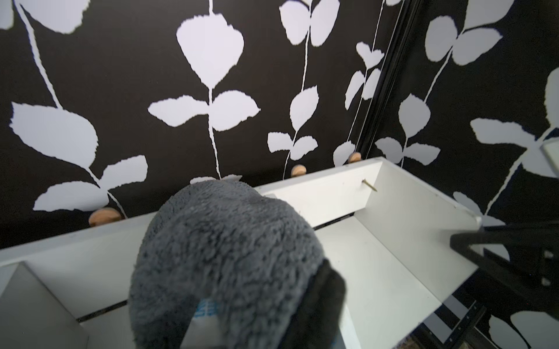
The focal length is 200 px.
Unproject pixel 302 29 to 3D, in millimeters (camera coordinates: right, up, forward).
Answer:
(52, 249, 373)

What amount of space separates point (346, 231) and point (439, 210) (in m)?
0.127

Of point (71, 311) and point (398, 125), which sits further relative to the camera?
point (398, 125)

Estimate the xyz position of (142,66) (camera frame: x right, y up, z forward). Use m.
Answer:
(-0.194, 0.142, 0.288)

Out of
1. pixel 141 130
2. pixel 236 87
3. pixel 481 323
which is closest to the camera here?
pixel 141 130

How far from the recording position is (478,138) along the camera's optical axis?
0.417 m

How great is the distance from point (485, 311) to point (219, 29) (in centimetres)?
76.5

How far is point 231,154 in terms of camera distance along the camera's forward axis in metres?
0.438

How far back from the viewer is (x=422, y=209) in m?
0.238

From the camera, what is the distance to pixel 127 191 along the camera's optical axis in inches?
14.51

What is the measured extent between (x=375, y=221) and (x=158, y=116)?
0.387m

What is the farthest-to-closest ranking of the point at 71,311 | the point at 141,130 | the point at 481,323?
the point at 481,323, the point at 141,130, the point at 71,311

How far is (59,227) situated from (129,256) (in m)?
0.310

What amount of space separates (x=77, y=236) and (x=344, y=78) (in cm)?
53.3

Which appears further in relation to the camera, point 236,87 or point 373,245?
point 236,87

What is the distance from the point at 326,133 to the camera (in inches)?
21.70

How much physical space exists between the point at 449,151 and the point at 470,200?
0.115 meters

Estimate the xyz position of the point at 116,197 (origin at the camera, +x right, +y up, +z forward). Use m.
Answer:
(-0.293, -0.048, 0.363)

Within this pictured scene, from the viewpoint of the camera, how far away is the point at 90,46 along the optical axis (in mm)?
253

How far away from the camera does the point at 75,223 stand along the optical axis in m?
0.351

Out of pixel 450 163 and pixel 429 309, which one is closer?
pixel 429 309

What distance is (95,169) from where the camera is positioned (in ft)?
1.065

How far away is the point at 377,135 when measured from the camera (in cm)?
61.9
